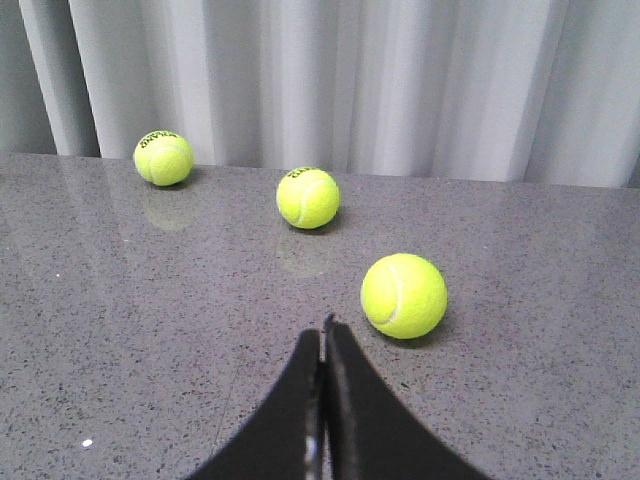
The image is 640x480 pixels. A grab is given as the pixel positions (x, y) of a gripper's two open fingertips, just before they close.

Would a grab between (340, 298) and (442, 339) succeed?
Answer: No

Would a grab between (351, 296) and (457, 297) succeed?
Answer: Yes

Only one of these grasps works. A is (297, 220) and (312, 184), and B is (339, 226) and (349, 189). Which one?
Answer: A

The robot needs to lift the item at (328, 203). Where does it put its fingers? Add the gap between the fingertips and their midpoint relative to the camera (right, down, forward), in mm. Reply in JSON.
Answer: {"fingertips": [[266, 200], [348, 203]], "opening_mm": 87, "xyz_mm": [-10, -28, 525]}

